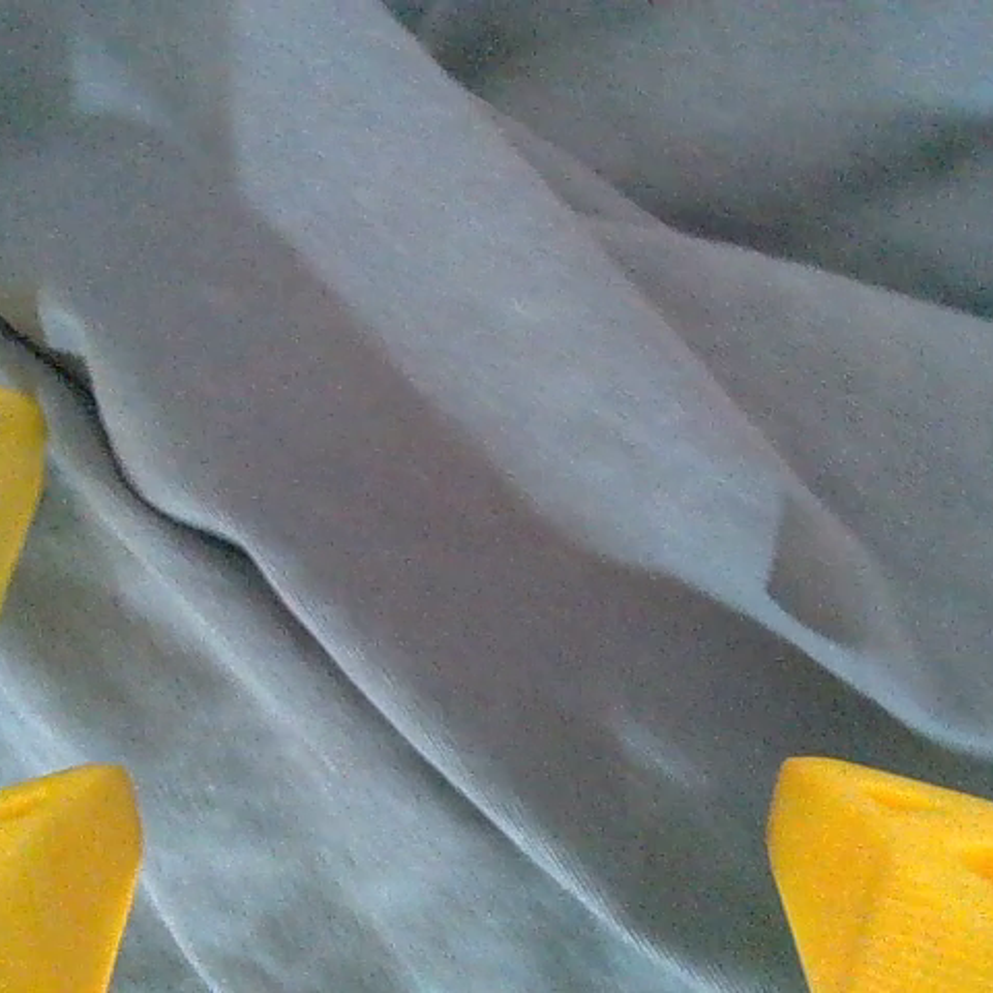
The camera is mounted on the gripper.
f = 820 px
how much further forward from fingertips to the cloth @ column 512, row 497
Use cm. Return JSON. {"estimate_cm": 4.1}
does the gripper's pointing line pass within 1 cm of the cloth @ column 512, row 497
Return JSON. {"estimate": false}
